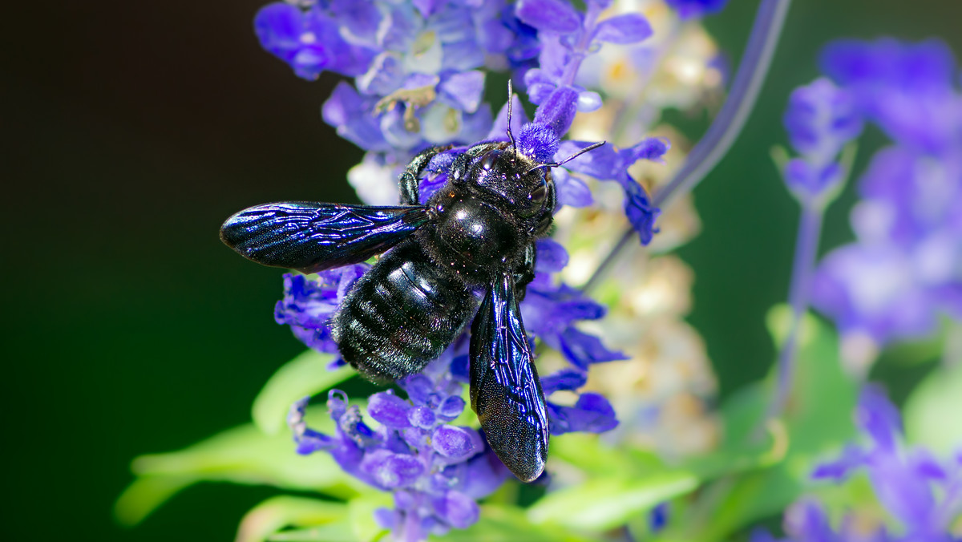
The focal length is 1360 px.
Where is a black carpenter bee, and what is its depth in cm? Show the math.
Position in the image: (434, 279)
Endpoints: (266, 204), (547, 415)
Size in pixels = √((547 - 266)² + (415 - 204)²) = 351 px
Actual size ≈ 2.7 cm
Depth = focal length × actual size / size in pixels = 1360 × 2.7 / 351 = 10.5 cm
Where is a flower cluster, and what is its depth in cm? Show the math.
Position in the image: (818, 139)
Endpoints: (808, 202), (827, 79)
Size in pixels = √((827 - 808)² + (202 - 79)²) = 124 px
Actual size ≈ 1.2 cm
Depth = focal length × actual size / size in pixels = 1360 × 1.2 / 124 = 13.2 cm
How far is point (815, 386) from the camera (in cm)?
15.5
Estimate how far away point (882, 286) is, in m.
0.175
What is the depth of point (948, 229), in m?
0.168
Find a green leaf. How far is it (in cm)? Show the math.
Position in the image: (232, 467)
Endpoints: (127, 488), (329, 455)
Size in pixels = √((329 - 127)² + (488 - 455)²) = 205 px
Actual size ≈ 1.9 cm
Depth = focal length × actual size / size in pixels = 1360 × 1.9 / 205 = 12.6 cm
